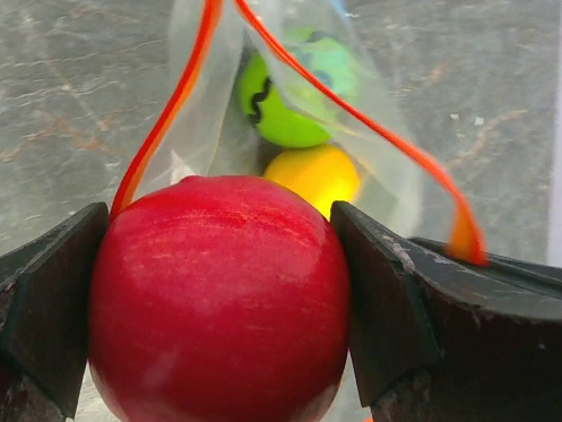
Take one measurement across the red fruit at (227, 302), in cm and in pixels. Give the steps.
Real size ~ 6.5 cm
Edges: (91, 302), (348, 302)
Size in pixels = 348 - 91 = 257 px
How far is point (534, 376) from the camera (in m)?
0.056
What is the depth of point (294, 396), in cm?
9.9
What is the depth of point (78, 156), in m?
0.280
